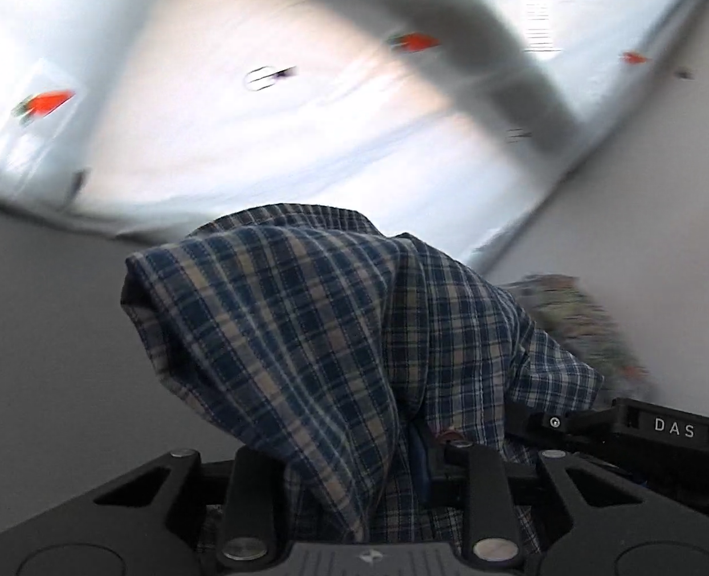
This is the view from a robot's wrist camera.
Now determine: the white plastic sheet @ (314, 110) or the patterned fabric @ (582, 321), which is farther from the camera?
The patterned fabric.
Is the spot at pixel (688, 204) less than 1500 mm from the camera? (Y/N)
Y.
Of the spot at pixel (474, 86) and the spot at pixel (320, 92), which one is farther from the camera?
The spot at pixel (474, 86).
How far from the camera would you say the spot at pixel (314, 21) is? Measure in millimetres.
449 mm.
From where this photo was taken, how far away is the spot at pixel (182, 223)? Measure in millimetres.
577 mm.
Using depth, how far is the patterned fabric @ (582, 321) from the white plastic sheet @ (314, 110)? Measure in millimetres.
534 mm.
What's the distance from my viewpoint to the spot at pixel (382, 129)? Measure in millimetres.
604 mm.
